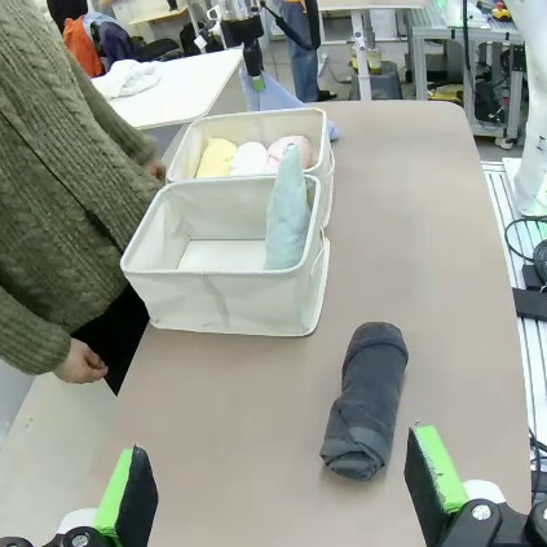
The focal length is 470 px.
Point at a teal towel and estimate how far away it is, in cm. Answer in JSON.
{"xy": [287, 214], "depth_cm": 67.6}
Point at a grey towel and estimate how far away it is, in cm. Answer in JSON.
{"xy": [356, 449], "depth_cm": 49.1}
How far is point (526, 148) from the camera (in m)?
0.89
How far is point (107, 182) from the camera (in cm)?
76.2
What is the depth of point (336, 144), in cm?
100.2
